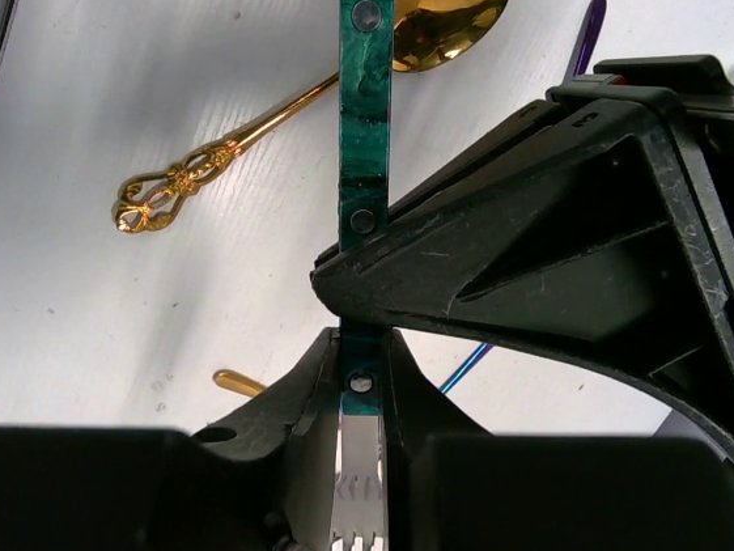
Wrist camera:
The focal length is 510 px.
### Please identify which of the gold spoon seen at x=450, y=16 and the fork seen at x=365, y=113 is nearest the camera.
That's the fork.

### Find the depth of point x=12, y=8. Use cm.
Roughly 18.2 cm.

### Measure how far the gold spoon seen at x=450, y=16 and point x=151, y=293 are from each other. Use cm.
The distance is about 19.1 cm.

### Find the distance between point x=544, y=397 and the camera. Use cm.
46.3 cm, roughly.

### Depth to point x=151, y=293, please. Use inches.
Estimated at 9.9 in.

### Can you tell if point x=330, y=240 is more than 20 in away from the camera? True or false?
false

